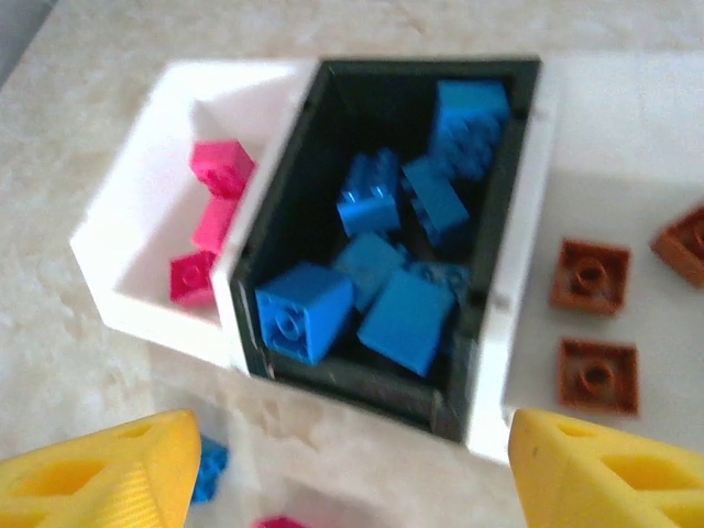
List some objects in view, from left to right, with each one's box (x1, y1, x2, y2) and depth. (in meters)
white plastic box: [70, 59, 317, 367], 0.293 m
pink toy brick: [170, 251, 216, 307], 0.288 m
pink toy brick: [189, 141, 255, 199], 0.276 m
pink toy brick: [191, 196, 239, 255], 0.255 m
black plastic box: [231, 57, 540, 441], 0.260 m
blue toy brick: [255, 262, 354, 365], 0.200 m
blue toy brick: [332, 233, 407, 312], 0.240 m
blue toy brick: [338, 148, 400, 237], 0.234 m
blue toy brick: [358, 271, 455, 376], 0.196 m
blue toy brick: [402, 156, 470, 248], 0.235 m
blue toy brick: [409, 262, 471, 305], 0.229 m
blue toy brick: [429, 80, 510, 182], 0.208 m
white plastic box: [504, 53, 704, 452], 0.235 m
brown toy brick: [550, 239, 630, 316], 0.218 m
brown toy brick: [558, 339, 639, 416], 0.200 m
brown toy brick: [650, 204, 704, 288], 0.208 m

